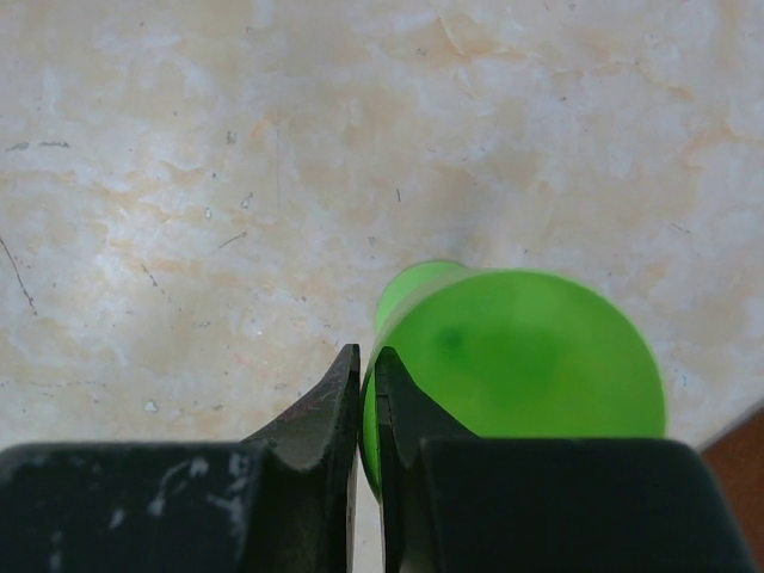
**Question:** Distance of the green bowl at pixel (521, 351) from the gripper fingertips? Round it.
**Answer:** Roughly 6 cm.

